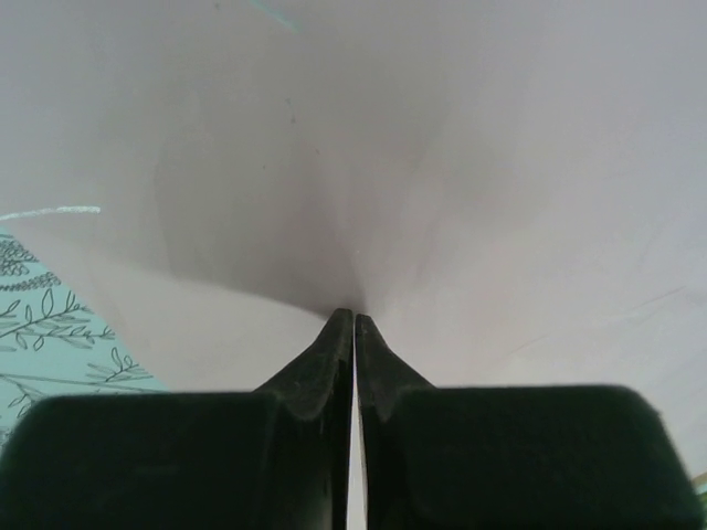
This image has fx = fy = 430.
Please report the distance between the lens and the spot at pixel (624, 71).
12 cm.
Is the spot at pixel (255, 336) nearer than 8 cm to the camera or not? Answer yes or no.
No.
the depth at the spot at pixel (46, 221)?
11 cm.
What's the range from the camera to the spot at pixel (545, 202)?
14 cm.
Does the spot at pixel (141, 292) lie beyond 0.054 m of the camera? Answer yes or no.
Yes.
